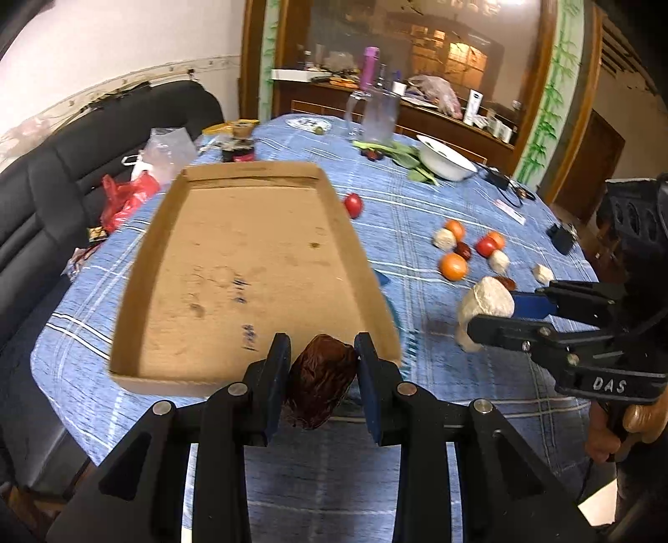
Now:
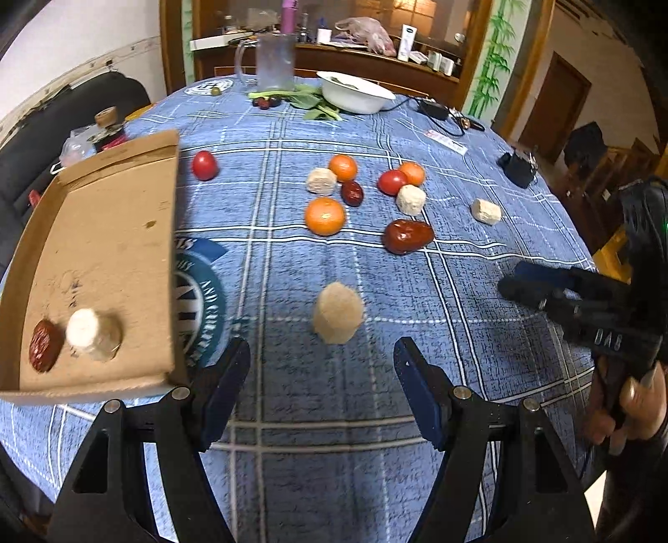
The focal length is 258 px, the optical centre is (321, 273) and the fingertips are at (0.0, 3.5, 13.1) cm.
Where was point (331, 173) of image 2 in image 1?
[451, 234]
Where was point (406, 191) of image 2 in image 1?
[497, 254]
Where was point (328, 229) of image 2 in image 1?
[457, 277]
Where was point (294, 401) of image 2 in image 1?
[452, 388]
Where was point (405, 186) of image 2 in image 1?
[495, 250]
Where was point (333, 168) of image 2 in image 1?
[451, 230]
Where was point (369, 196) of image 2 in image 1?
[472, 256]
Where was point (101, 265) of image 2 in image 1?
[268, 269]
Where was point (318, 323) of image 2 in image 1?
[461, 338]
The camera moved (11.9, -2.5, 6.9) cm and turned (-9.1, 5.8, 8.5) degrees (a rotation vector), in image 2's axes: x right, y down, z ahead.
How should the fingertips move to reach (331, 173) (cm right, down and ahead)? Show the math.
Match in image 1: (451, 234)
Lens distortion: too large to triangulate
Depth ≈ 23.9 cm
Right of the camera ≈ 0.9 cm
Down from the camera ≈ -9.8 cm
Offset = (right, down, depth) − fingertips = (0.9, -9.8, 23.9) − (0.0, 3.5, 13.1) = (0.9, -13.3, 10.8) cm
Between the fingers? no
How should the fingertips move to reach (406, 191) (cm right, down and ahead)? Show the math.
Match in image 1: (497, 254)
Lens distortion: too large to triangulate
Depth ≈ 24.0 cm
Right of the camera ≈ 8.6 cm
Down from the camera ≈ -8.3 cm
Offset = (right, down, depth) − fingertips = (8.6, -8.3, 24.0) − (0.0, 3.5, 13.1) = (8.6, -11.8, 10.9) cm
Between the fingers? no
